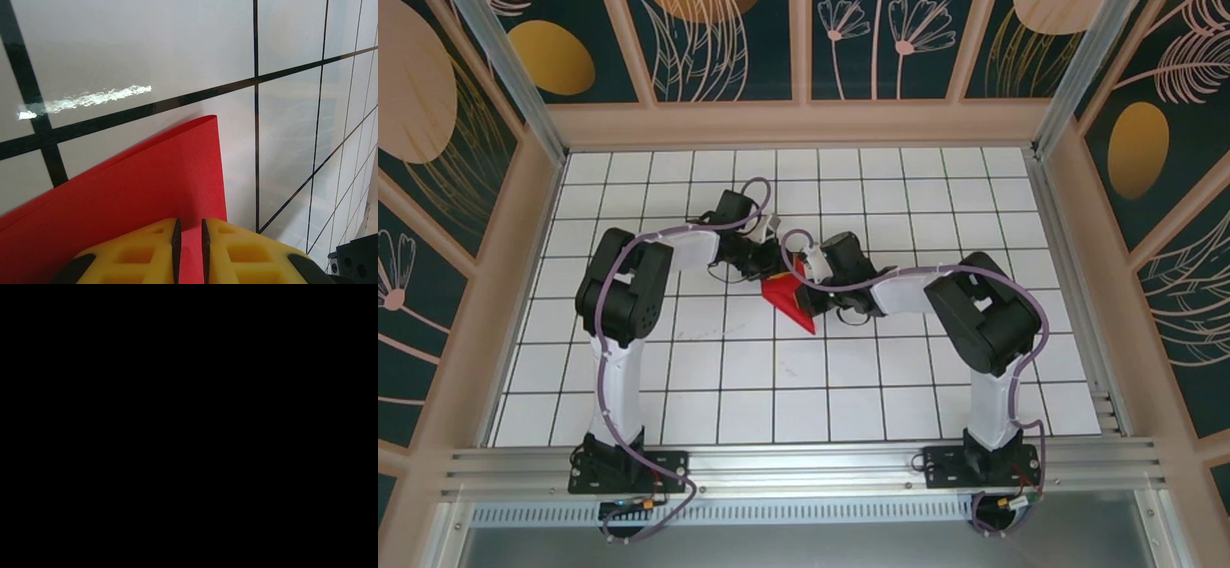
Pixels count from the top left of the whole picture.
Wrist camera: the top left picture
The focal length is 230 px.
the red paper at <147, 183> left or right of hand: left
